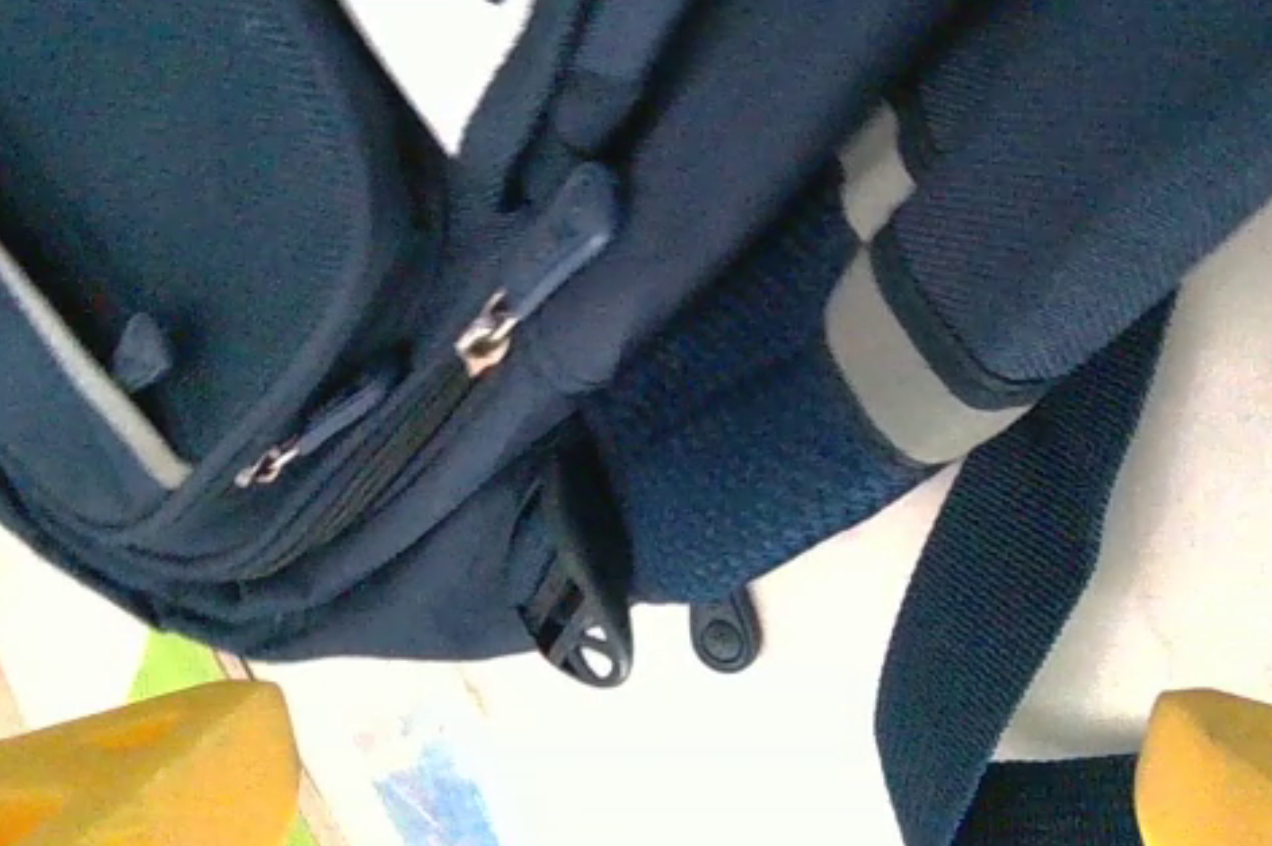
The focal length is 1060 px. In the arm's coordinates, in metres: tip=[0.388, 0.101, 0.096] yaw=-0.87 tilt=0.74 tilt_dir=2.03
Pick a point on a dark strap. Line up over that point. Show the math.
Dark strap: at (1006, 604)
Going straight down, the gripper lands at: (1052, 498)
Offset right in the image ~ -0.003 m
Offset up in the image ~ -0.014 m
Image right, in the arm's axes = (cos(yaw), sin(yaw)) = (cos(-0.87), sin(-0.87)) = (0.645, -0.764)
Image up, in the arm's axes = (-sin(yaw), cos(yaw)) = (0.764, 0.645)
Move = offset right * image right + offset up * image up = -0.003 * (0.645, -0.764) + (-0.014) * (0.764, 0.645) = (-0.013, -0.007) m
Target = tip + move = (0.388, 0.101) + (-0.013, -0.007) = (0.375, 0.094) m
Length of the move = sqrt((-0.013)**2 + (-0.007)**2) = 0.015 m
Already lined up (within 0.02 m)? 0.015 < 0.02, so yes
